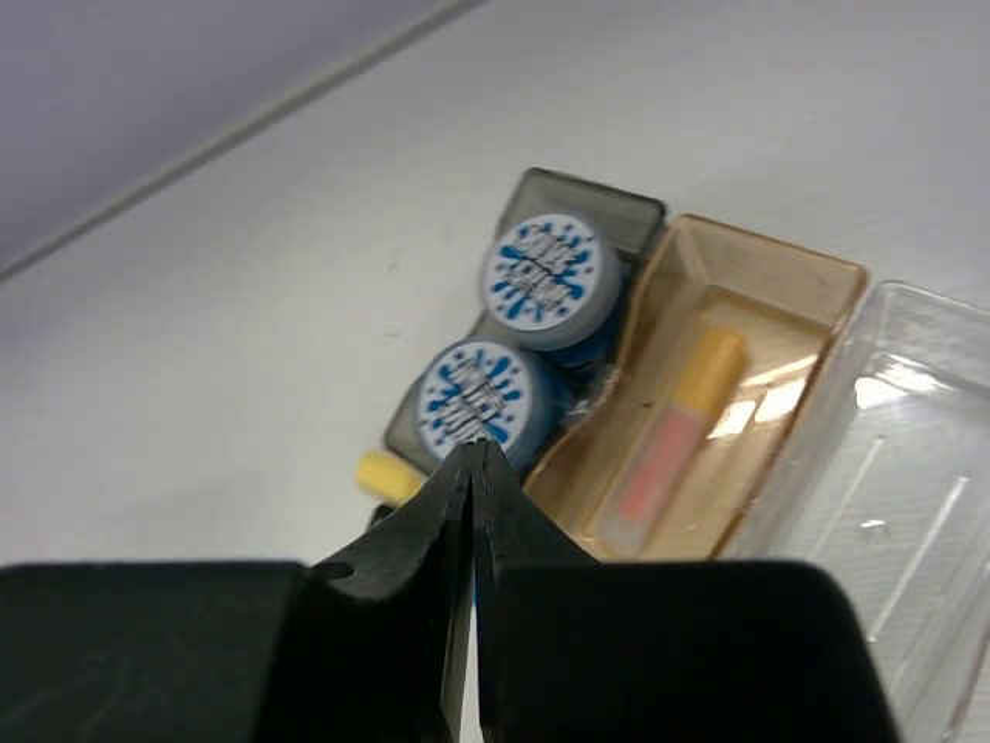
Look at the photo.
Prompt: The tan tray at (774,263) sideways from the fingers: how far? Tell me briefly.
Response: Approximately 121 mm right.

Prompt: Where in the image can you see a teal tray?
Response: No teal tray in view, so I can't say.

